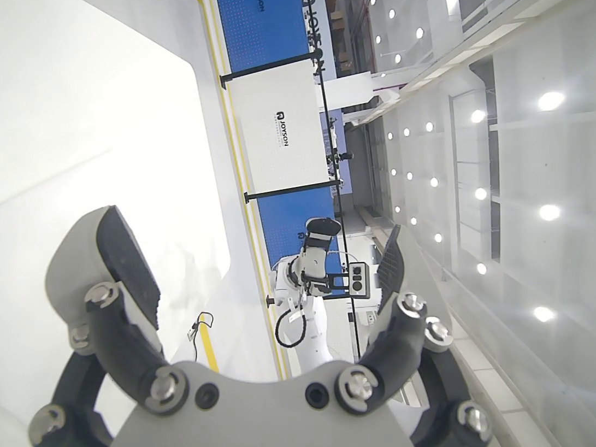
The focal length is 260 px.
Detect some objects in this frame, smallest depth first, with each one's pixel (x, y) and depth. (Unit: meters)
- white partition panel: [276, 110]; 2.884 m
- blue partition panel: [284, 218]; 3.264 m
- round ceiling light: [548, 212]; 5.920 m
- round ceiling light: [544, 315]; 6.012 m

